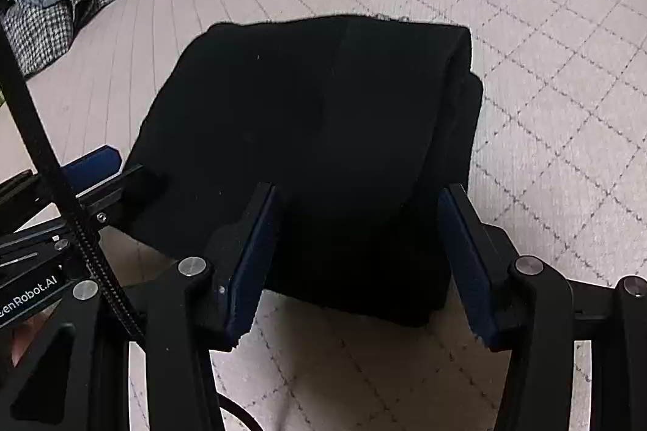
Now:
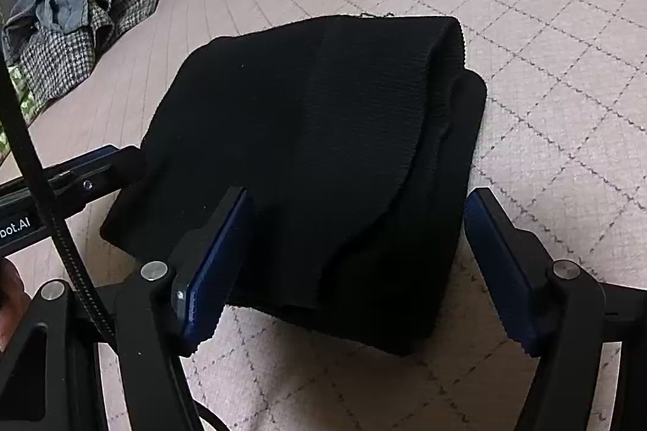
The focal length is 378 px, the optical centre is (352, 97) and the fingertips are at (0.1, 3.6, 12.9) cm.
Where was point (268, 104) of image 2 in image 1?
[281, 93]
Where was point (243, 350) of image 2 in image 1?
[258, 329]
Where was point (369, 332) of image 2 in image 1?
[387, 306]
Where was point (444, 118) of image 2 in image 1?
[453, 117]
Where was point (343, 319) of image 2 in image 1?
[365, 295]
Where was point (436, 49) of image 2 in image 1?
[451, 57]
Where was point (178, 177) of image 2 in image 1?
[183, 160]
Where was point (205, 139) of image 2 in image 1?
[212, 123]
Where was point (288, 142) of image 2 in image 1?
[304, 131]
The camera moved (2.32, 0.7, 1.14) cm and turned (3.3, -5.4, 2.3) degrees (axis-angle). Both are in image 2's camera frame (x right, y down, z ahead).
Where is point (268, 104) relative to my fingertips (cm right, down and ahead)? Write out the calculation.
Same point in image 1: (281, 93)
Lens distortion: small
With the camera's turn undone = (281, 93) rotated by (-3.3, 5.4, -2.3) degrees = (318, 117)
Shift in x = 318 - 268 = 50 px
Pixels from centre = 318 - 352 = -34 px
Depth = (focal length × move right - pixels from centre × move ahead) / shift = (378 × 2.32 - (-34) × 1.14) / 50 = (876.96 - (-38.76)) / 50 = 915.72 / 50 = 18.3 cm
Right of the camera = (x - centre x) × depth / focal length = (268 - 352) × 18.3 / 378 = -4.1 cm
Down from the camera = (y - centre y) × depth / focal length = (104 - 97) × 18.3 / 378 = 0.3 cm
Offset = (right, down, depth) - fingertips = (-4.1, 0.3, 18.3) - (0.1, 3.6, 12.9) = (-4.2, -3.3, 5.4) cm
Between the fingers? no
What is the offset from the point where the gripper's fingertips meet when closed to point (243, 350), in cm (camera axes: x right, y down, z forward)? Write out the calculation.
Same point in image 1: (258, 329)
Lens distortion: too large to triangulate
Estimated depth ≈ 13.9 cm
Right of the camera ≈ -5.0 cm
Down from the camera ≈ 11.6 cm
Offset = (right, down, depth) - fingertips = (-5.0, 11.6, 13.9) - (0.1, 3.6, 12.9) = (-5.1, 8.0, 1.0) cm
Between the fingers? no
